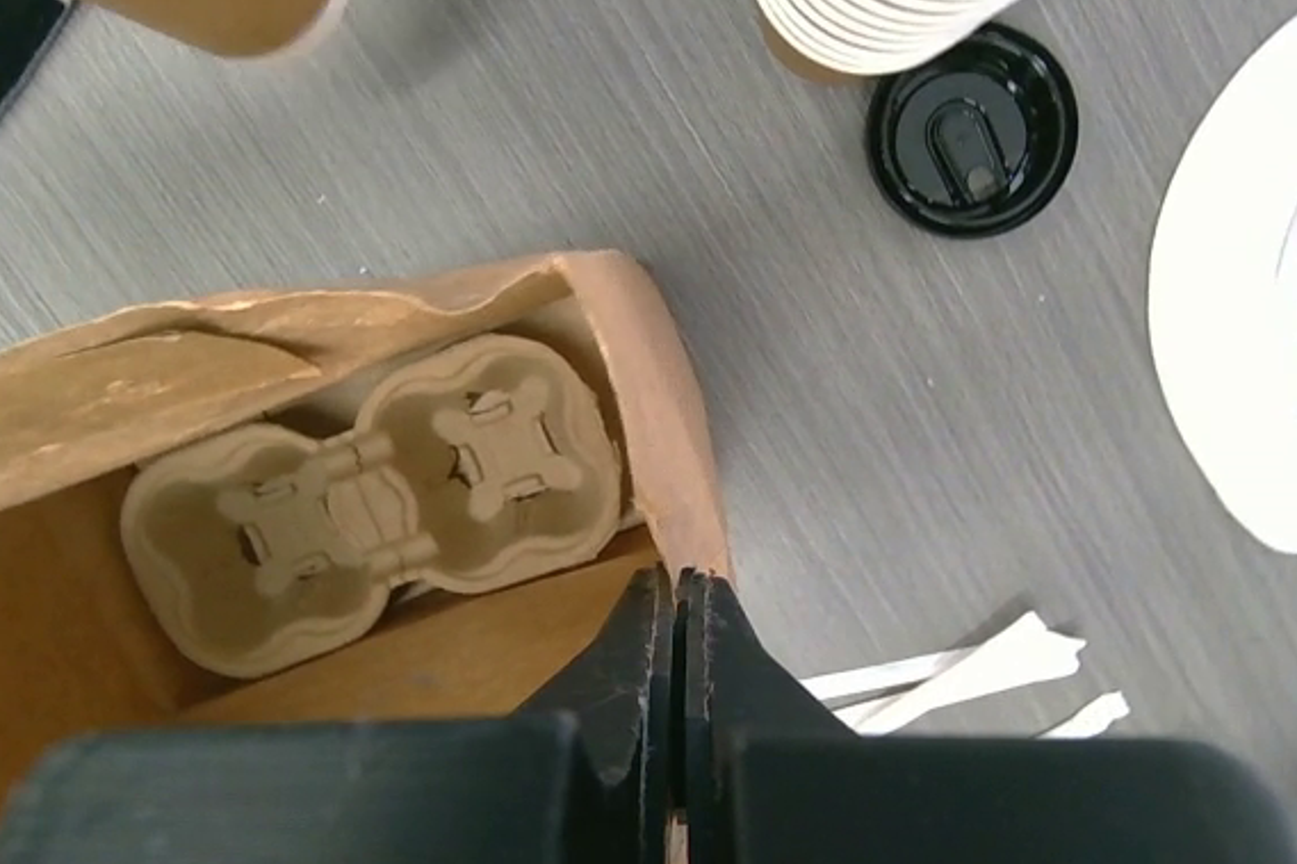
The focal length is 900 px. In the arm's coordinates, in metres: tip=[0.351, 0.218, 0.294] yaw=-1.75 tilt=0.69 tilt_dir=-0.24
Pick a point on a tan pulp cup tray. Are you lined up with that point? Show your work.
Tan pulp cup tray: pixel (272, 539)
Going straight down, the gripper lands at: (669, 411)
Offset right in the picture: about -0.174 m
Offset up in the picture: about -0.054 m
Picture right, in the arm's axes = (cos(yaw), sin(yaw)) = (cos(-1.75), sin(-1.75)) = (-0.178, -0.984)
Picture up, in the arm's axes = (-sin(yaw), cos(yaw)) = (0.984, -0.178)
Move = offset right * picture right + offset up * picture up = -0.174 * (-0.178, -0.984) + (-0.054) * (0.984, -0.178) = (-0.022, 0.181) m
Target = tip + move = (0.351, 0.218) + (-0.022, 0.181) = (0.329, 0.399) m
Length of the move = sqrt((-0.022)^2 + 0.181^2) = 0.182 m
Lined up (within 0.02 m)? 0.182 >= 0.02, so no
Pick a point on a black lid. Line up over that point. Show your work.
Black lid: pixel (976, 128)
Going straight down, the gripper lands at: (669, 411)
Offset right in the picture: about 0.135 m
Offset up in the picture: about 0.127 m
Picture right, in the arm's axes = (cos(yaw), sin(yaw)) = (cos(-1.75), sin(-1.75)) = (-0.178, -0.984)
Picture up, in the arm's axes = (-sin(yaw), cos(yaw)) = (0.984, -0.178)
Move = offset right * picture right + offset up * picture up = 0.135 * (-0.178, -0.984) + 0.127 * (0.984, -0.178) = (0.101, -0.155) m
Target = tip + move = (0.351, 0.218) + (0.101, -0.155) = (0.452, 0.063) m
Length of the move = sqrt(0.101^2 + (-0.155)^2) = 0.185 m
Lined up before moving (within 0.02 m)? 0.185 >= 0.02, so no
